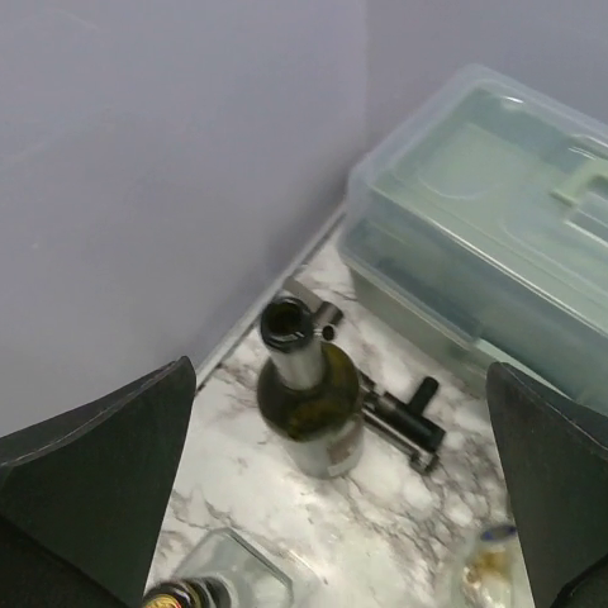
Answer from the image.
**Question:** Would a hand coming straight in from the right edge of the frame pass the black opener seen at (405, 419)'s horizontal position before reaching the upright dark green wine bottle seen at (310, 403)'s? Answer in JSON.
**Answer:** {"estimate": "yes"}

**Question:** As a shutter curtain closes across the frame starting from the right, which is hidden last, the black opener seen at (405, 419) or the upright dark green wine bottle seen at (310, 403)? Answer in JSON.
**Answer:** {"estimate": "the upright dark green wine bottle"}

**Question:** Does the upright dark green wine bottle seen at (310, 403) fail to be nearer the lens than the black opener seen at (405, 419)? Answer in JSON.
**Answer:** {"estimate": "no"}

